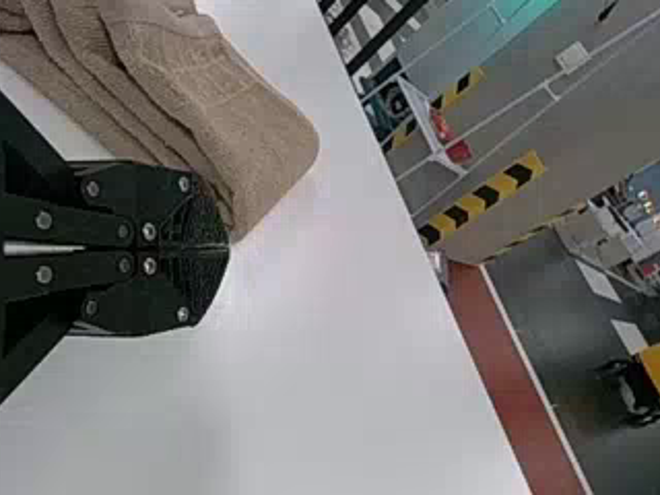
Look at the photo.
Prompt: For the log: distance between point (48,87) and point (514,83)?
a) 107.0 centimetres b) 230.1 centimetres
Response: b

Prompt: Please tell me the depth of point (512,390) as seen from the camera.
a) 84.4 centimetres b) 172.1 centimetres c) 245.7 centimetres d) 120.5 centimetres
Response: c

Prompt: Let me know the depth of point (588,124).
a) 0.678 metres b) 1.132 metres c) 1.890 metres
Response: c

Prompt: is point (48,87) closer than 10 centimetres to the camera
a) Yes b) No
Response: b

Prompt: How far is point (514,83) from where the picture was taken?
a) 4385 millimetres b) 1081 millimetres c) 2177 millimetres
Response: c

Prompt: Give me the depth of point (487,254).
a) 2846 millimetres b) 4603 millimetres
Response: a

